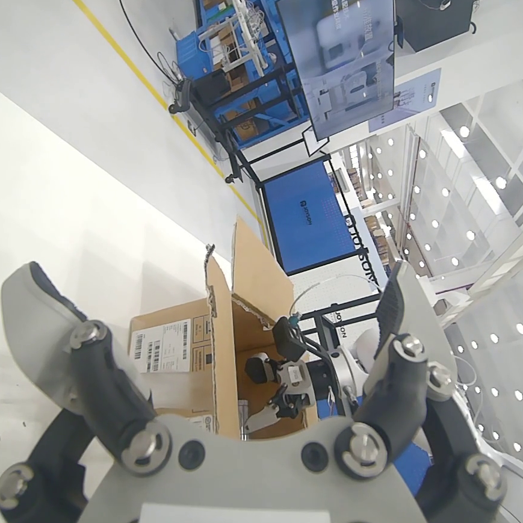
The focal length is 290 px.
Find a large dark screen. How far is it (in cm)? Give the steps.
Position in the image: (343, 44)
Endpoints: (294, 61), (395, 31)
Apparent span = sqrt((395 - 294)^2 + (61 - 31)^2) = 105 px
Real span ≈ 81.4 cm
Depth = focal length * real span / apparent span = 290 * 81.4 / 105 = 224.8 cm
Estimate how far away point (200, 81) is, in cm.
238.7
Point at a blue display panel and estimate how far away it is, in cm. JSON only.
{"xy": [307, 213], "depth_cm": 379.2}
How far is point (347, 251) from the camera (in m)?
3.390
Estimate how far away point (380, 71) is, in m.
2.431
